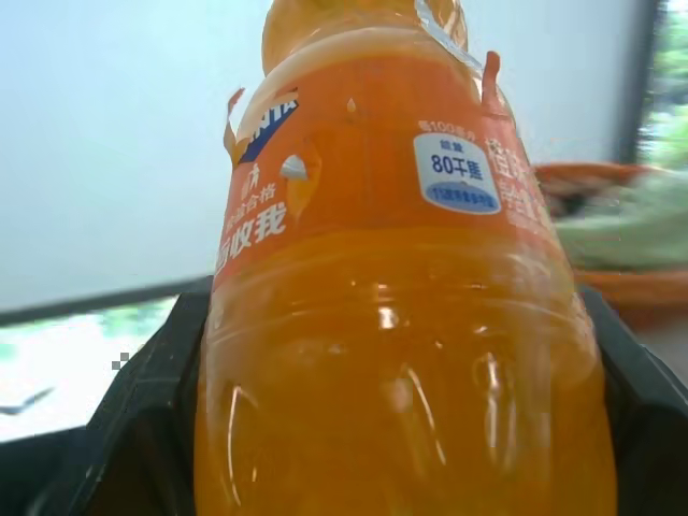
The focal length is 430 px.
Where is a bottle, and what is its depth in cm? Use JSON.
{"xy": [406, 172], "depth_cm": 5.9}
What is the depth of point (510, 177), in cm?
6.5
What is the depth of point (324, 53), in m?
0.074
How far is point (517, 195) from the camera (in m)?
0.064
